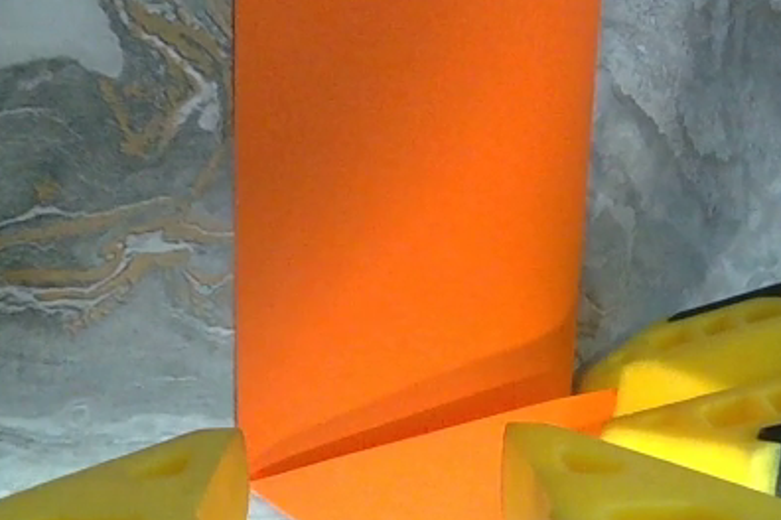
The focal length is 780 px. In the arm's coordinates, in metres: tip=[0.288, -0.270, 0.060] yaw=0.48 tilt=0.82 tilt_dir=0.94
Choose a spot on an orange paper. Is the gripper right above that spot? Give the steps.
Orange paper: pixel (417, 65)
Where the gripper would land: (178, 368)
Error right in the image ~ 0.053 m
Error up in the image ~ 0.049 m
Image right, in the arm's axes = (cos(yaw), sin(yaw)) = (cos(0.48), sin(0.48)) = (0.887, 0.462)
Image up, in the arm's axes = (-sin(yaw), cos(yaw)) = (-0.462, 0.887)
Move = error right * image right + error up * image up = 0.053 * (0.887, 0.462) + 0.049 * (-0.462, 0.887) = (0.024, 0.068) m
New position = tip + move = (0.288, -0.270) + (0.024, 0.068) = (0.312, -0.202) m
Length of the move = sqrt(0.024**2 + 0.068**2) = 0.072 m
Lined up (within 0.02 m)? 0.072 >= 0.02, so no
